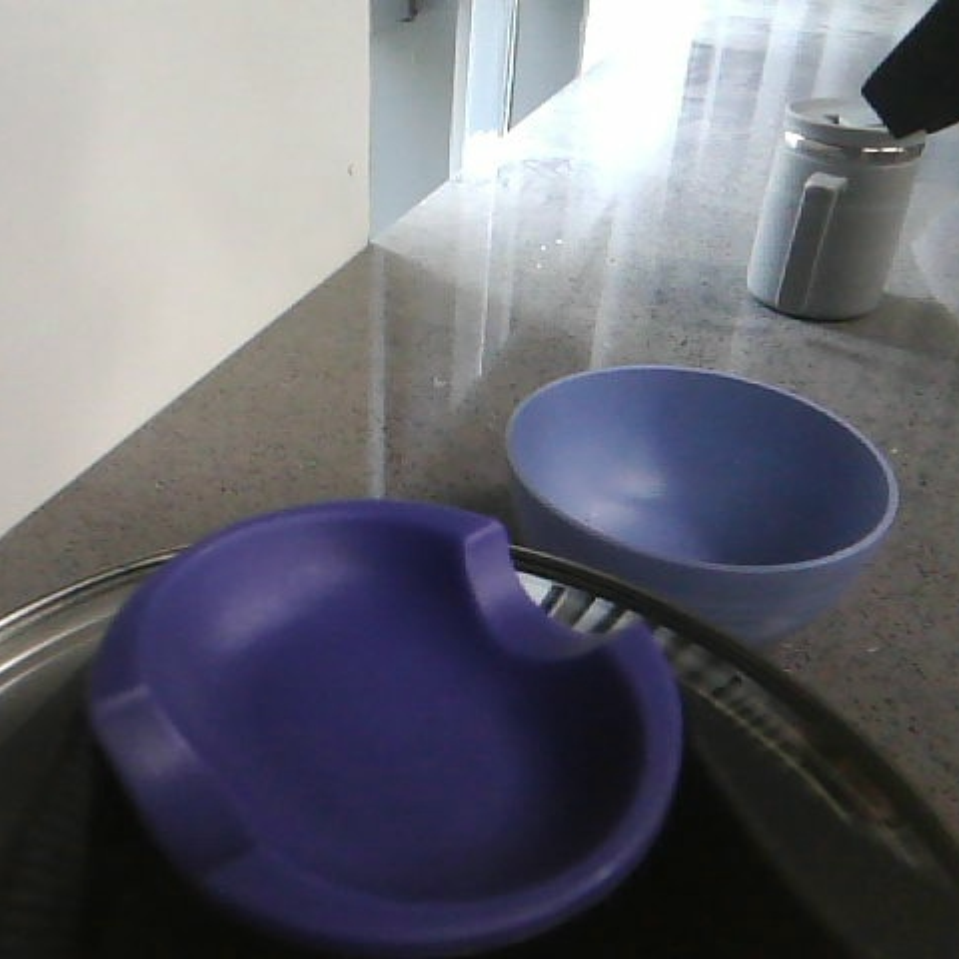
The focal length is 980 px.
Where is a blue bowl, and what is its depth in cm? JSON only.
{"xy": [706, 488], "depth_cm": 45.5}
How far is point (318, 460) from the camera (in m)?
0.502
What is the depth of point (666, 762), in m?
0.097
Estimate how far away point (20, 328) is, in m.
0.429
